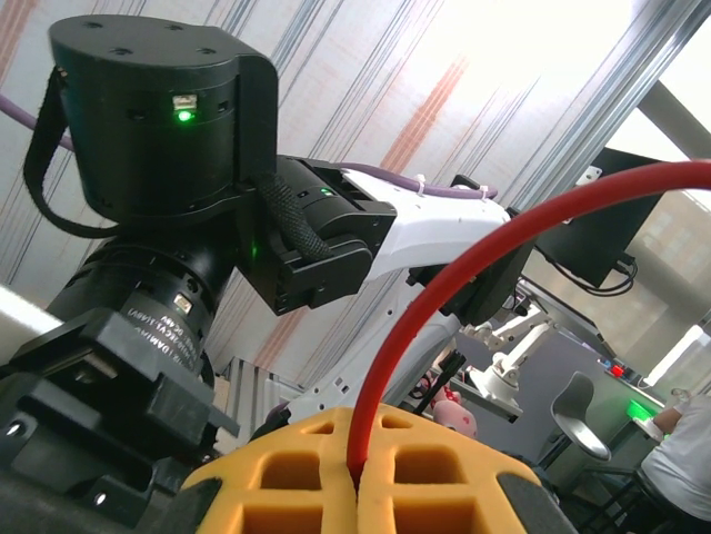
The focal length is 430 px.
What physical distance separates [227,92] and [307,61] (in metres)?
0.525

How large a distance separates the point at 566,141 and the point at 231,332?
656 mm

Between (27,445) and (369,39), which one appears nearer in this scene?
(27,445)

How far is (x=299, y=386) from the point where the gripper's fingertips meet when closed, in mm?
741

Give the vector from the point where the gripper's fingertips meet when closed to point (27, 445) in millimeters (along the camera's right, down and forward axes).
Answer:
(-74, 7, 3)

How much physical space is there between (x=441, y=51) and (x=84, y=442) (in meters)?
0.680

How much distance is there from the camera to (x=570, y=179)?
2.467 ft

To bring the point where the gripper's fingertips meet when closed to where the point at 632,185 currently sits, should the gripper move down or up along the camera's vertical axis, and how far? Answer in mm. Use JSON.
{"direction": "up", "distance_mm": 44}

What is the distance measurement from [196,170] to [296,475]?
4.58 inches

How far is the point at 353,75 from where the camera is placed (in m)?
0.636

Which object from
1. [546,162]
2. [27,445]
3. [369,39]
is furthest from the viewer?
[546,162]

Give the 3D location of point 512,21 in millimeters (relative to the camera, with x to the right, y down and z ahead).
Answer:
(244, -365, 647)

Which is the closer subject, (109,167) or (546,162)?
(109,167)

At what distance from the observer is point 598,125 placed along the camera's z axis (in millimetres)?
728

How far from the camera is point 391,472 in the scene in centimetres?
6.6

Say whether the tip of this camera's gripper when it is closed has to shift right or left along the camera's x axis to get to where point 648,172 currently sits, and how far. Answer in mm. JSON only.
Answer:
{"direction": "right", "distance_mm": 37}

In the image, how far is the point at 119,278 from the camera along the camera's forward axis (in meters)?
0.157

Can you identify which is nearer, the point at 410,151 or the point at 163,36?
the point at 163,36

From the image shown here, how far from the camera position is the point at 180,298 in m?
0.165

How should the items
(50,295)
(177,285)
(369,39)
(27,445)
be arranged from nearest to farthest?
1. (27,445)
2. (177,285)
3. (369,39)
4. (50,295)

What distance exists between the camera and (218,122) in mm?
151

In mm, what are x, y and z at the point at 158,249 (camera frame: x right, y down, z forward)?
(-76, -6, 171)

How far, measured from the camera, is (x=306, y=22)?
0.600 metres

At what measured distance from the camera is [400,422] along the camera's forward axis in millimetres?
81

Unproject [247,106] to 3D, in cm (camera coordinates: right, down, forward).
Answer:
(-3.9, -5.9, 16.2)

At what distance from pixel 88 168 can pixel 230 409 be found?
561mm

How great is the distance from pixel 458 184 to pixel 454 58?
0.338 m
